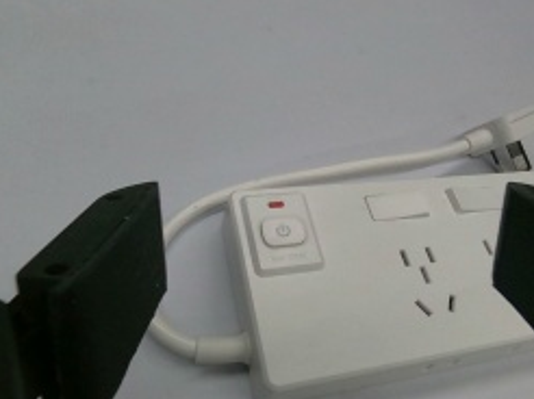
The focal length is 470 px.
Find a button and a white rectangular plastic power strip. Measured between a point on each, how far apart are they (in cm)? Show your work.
Button: pixel (281, 228), depth ≈ 19.6 cm
White rectangular plastic power strip: pixel (372, 304), depth ≈ 18.9 cm
Difference across the image ≈ 4.8 cm
Depth difference = 19.6 - 18.9 = 0.7 cm
Distance = √(difference across the image² + depth difference²) = √(4.8² + 0.7²) = 4.9 cm
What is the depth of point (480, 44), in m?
0.360
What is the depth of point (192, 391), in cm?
17.9
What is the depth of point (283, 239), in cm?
19.4
